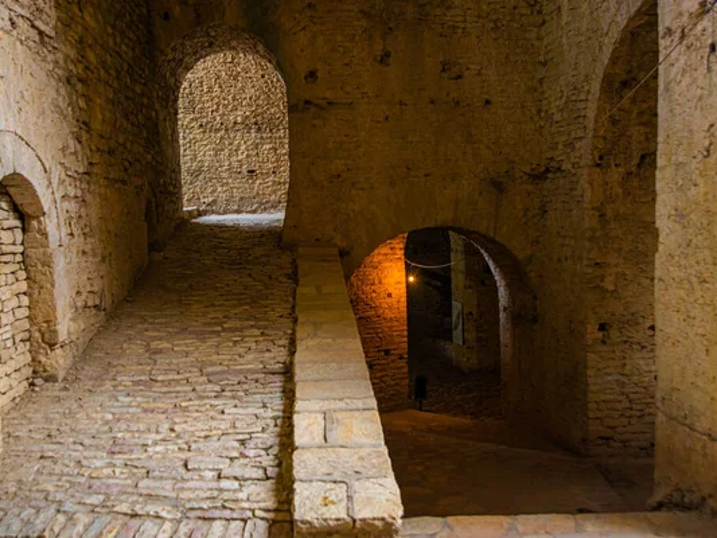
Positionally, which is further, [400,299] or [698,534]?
[400,299]

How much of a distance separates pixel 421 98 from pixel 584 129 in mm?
2162

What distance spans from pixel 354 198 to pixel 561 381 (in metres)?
3.72

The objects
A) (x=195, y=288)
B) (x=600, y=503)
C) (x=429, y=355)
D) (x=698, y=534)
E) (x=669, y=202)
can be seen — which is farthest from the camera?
(x=429, y=355)

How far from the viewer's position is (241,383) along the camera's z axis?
4.89 m

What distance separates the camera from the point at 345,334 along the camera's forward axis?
539 centimetres

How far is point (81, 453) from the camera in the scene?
13.2ft

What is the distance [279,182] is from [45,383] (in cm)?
918

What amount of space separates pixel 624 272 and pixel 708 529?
12.1 ft

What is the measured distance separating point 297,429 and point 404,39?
230 inches

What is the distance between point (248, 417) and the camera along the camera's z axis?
440cm

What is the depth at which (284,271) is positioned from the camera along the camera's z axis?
23.8 feet

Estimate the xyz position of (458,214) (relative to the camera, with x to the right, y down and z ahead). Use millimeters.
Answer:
(1375, -753, 8082)

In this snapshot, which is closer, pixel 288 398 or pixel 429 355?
pixel 288 398

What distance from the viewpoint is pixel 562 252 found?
25.1 ft

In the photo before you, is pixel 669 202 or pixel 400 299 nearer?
pixel 669 202

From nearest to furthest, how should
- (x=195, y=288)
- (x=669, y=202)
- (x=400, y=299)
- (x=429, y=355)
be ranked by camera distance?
1. (x=669, y=202)
2. (x=195, y=288)
3. (x=400, y=299)
4. (x=429, y=355)

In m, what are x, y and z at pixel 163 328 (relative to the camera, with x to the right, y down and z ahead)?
(-1.99, 0.61, 5.93)

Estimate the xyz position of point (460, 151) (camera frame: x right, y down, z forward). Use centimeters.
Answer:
(140, -161, 802)

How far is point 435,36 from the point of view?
7.86 meters

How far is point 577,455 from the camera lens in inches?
291

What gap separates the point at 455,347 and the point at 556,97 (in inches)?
355

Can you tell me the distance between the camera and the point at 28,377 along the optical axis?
198 inches
